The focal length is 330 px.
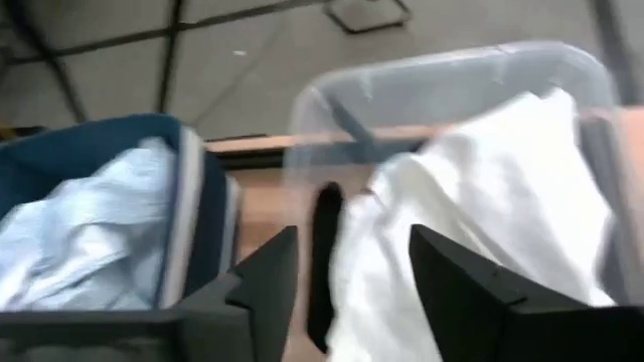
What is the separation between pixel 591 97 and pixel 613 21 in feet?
4.866

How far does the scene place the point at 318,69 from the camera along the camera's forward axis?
1.538 metres

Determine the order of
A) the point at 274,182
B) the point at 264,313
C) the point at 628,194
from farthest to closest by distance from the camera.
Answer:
the point at 274,182 → the point at 628,194 → the point at 264,313

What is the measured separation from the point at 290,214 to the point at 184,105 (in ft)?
5.678

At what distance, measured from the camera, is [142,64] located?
192.9cm

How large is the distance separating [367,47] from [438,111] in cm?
139.2

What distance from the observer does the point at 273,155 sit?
395mm

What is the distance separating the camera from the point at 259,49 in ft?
5.607

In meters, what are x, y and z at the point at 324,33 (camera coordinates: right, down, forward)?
(-0.015, -0.736, 1.613)

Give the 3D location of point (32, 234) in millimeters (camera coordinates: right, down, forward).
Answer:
(-264, 47, 288)

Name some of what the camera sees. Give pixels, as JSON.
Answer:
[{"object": "white cloth", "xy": [483, 201]}]

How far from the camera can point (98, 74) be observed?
6.670 feet

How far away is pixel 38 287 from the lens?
258 mm

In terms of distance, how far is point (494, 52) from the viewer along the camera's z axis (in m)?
0.201

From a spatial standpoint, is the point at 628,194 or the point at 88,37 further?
the point at 88,37

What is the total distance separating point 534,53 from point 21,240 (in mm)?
428

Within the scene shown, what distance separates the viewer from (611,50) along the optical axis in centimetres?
117.6

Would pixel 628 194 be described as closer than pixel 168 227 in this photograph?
Yes
